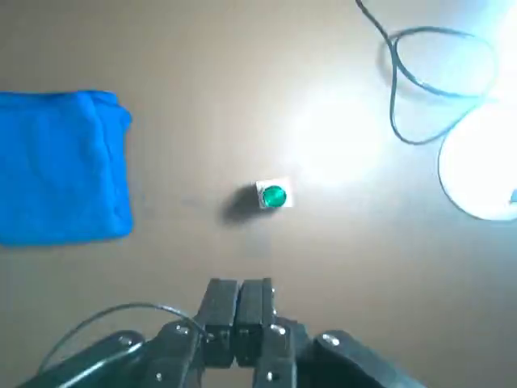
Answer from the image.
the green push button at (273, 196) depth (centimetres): 30.8
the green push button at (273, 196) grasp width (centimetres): 2.4
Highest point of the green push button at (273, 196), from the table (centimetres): 8.1
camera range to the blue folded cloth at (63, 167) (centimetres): 36.3
